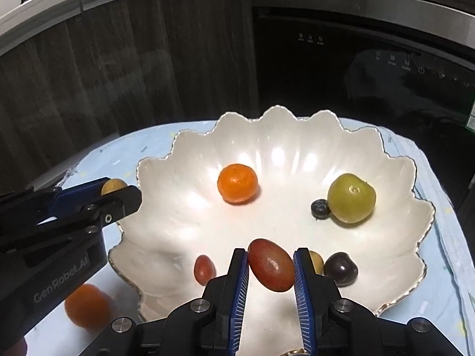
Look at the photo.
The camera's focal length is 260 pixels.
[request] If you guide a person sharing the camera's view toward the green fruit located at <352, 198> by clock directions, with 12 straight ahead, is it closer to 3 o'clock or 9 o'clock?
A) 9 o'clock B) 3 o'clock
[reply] B
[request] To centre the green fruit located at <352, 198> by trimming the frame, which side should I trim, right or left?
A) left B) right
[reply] A
